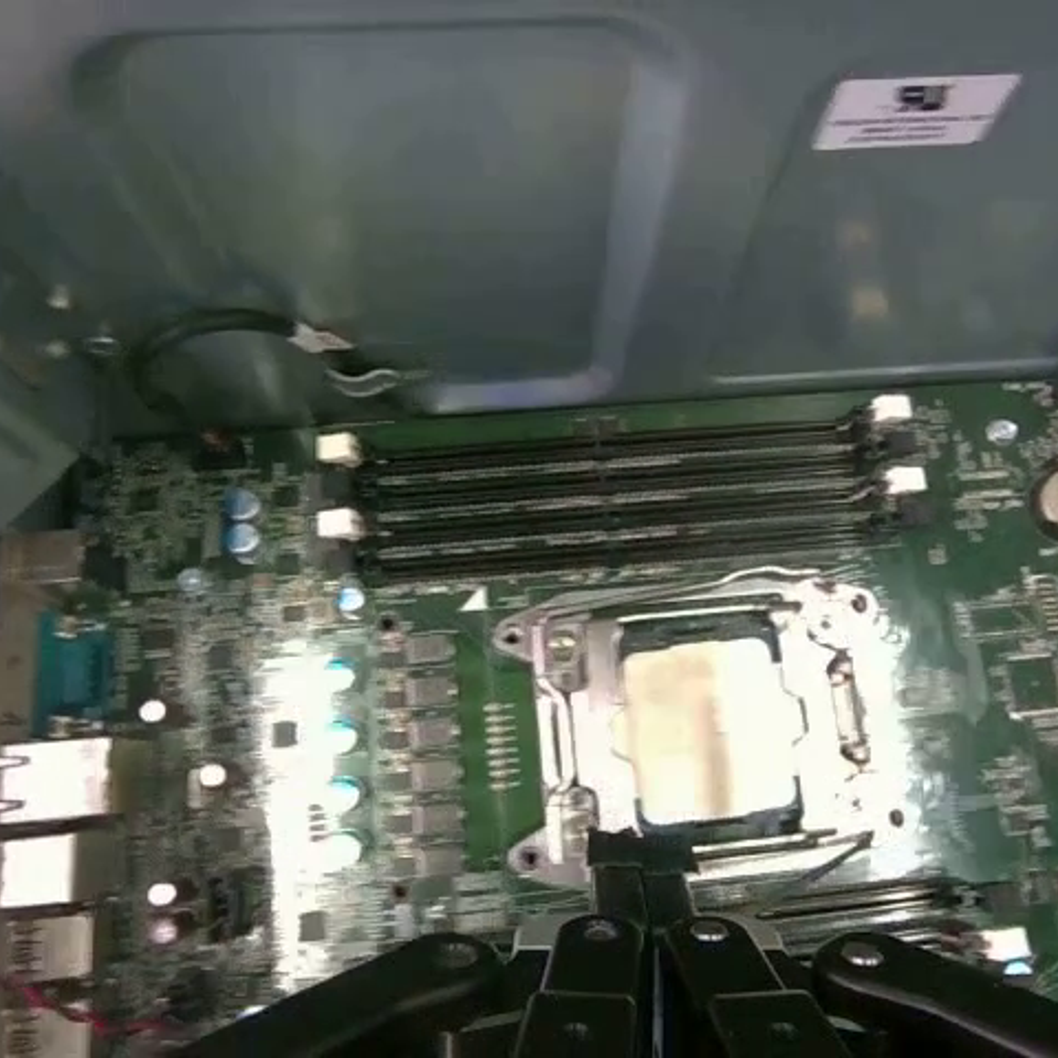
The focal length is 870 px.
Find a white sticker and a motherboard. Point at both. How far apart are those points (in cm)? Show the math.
White sticker: at (900, 111), depth ≈ 14.8 cm
Motherboard: at (860, 644), depth ≈ 23.7 cm
Gap in the image plane ≈ 10.4 cm
Depth gap = 23.7 − 14.8 = 8.9 cm
Straight-line distance = √(gap in the image plane² + depth gap²) = √(10.4² + 8.9²) = 13.7 cm
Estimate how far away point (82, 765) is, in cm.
19.0
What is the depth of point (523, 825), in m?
0.220
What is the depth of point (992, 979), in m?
0.101
